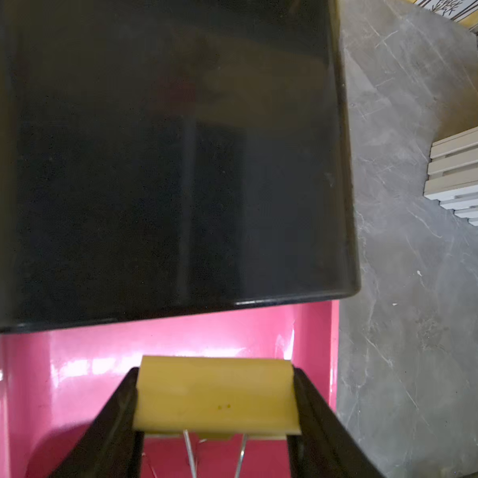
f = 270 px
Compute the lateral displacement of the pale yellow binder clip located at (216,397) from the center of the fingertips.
0.2 centimetres right
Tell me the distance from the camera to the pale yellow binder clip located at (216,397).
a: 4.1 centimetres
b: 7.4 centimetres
b
